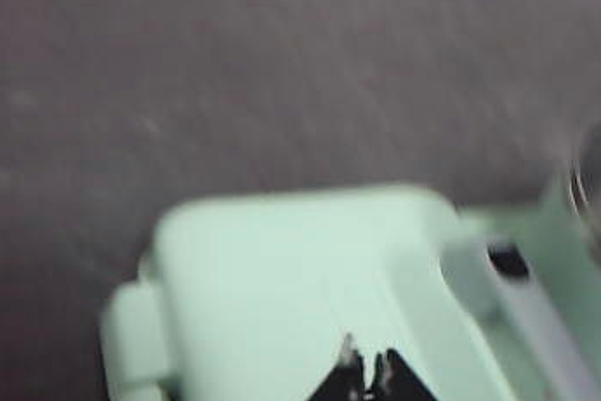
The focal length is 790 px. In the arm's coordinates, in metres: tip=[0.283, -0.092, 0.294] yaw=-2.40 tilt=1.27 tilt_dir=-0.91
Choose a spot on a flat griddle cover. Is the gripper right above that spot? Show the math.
Flat griddle cover: pixel (287, 308)
Spot straight below the gripper: below the picture
Gap right in the picture ≈ 0.004 m
Gap up in the picture ≈ 0.155 m
Picture right, in the arm's axes = (cos(yaw), sin(yaw)) = (cos(-2.40), sin(-2.40)) = (-0.737, -0.675)
Picture up, in the arm's axes = (-sin(yaw), cos(yaw)) = (0.675, -0.737)
Move = gap right · picture right + gap up · picture up = 0.004 · (-0.737, -0.675) + 0.155 · (0.675, -0.737) = (0.102, -0.117) m
New position = tip + move = (0.283, -0.092) + (0.102, -0.117) = (0.385, -0.209) m
Distance to move = √(0.102² + (-0.117)²) = 0.155 m
Lined up (within 0.02 m)? 0.155 ≥ 0.02, so no
